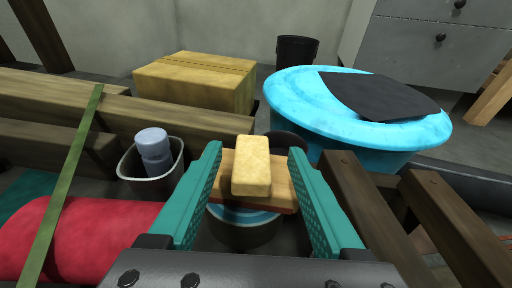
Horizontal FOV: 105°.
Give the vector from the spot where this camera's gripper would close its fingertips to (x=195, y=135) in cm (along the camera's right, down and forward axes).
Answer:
(-8.0, -1.9, 9.4)

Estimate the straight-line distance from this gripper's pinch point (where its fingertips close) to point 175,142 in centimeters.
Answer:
14.5

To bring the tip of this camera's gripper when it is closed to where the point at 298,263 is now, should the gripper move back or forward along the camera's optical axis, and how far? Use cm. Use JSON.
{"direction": "back", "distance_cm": 11.1}

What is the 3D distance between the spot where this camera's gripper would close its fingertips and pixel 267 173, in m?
0.022

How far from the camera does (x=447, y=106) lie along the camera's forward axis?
1089mm

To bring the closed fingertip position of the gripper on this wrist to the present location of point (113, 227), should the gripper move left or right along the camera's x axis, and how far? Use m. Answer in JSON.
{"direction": "left", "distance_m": 0.121}

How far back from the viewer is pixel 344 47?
1.272 meters

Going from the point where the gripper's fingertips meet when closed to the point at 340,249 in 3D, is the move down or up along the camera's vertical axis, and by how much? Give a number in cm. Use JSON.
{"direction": "down", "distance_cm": 3.3}

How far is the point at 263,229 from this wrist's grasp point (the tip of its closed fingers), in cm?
8.0

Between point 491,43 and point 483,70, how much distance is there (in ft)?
0.384

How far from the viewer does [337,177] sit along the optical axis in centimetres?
18.8

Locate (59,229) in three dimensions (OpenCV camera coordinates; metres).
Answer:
(-0.163, 0.071, 0.164)

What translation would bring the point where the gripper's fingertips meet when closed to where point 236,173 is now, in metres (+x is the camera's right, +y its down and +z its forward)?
(-0.016, 0.018, 0.001)

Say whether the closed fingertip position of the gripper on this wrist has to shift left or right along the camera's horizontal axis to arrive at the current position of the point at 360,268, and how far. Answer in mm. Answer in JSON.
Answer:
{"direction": "right", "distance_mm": 31}

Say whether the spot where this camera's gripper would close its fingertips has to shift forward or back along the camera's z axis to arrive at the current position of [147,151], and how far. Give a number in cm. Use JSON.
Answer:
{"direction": "forward", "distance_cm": 5.5}

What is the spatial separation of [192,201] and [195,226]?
0.037 ft

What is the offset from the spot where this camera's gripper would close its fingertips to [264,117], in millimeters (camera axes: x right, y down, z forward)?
(40, -132, 759)

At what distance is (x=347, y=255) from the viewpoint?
7.1 cm

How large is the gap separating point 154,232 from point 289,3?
1.646 metres

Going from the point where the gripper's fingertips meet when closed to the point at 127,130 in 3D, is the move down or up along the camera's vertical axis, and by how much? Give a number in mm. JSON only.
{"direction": "up", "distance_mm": 26}
